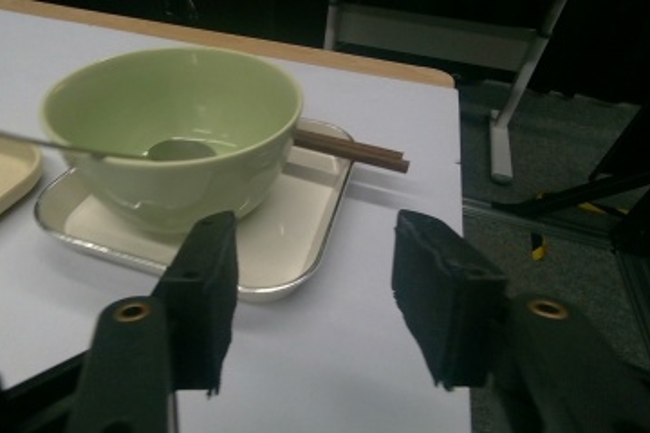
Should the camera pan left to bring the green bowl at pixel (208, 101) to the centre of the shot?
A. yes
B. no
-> A. yes
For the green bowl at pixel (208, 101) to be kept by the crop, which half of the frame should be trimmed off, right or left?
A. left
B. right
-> B. right
